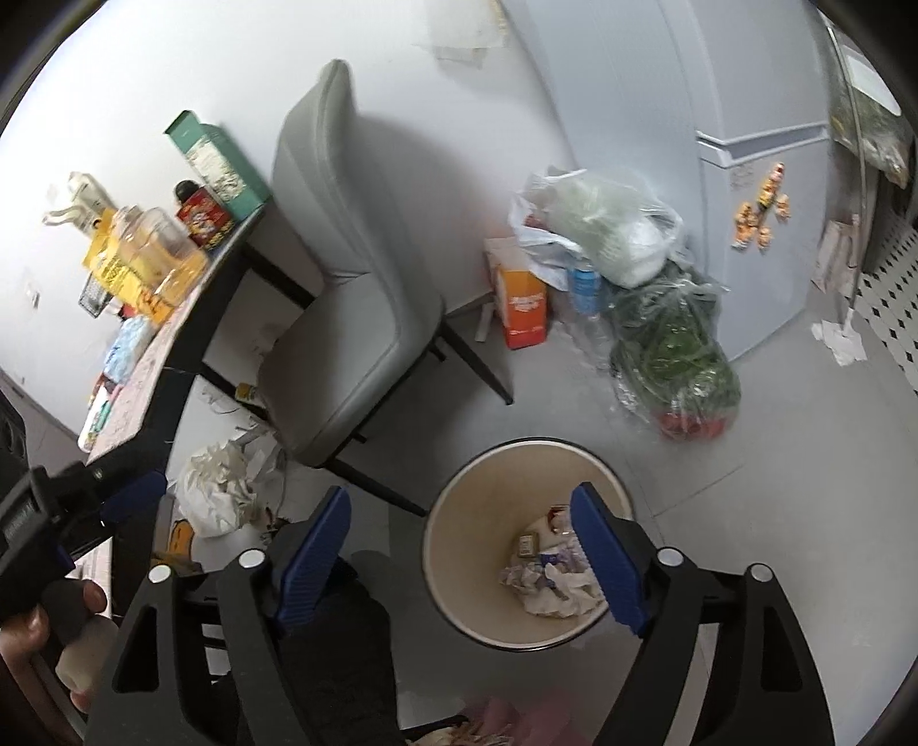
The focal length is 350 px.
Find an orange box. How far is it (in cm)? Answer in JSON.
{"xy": [521, 294], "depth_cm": 85.9}
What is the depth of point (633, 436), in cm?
76.1
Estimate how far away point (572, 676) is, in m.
0.540
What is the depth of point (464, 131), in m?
0.696
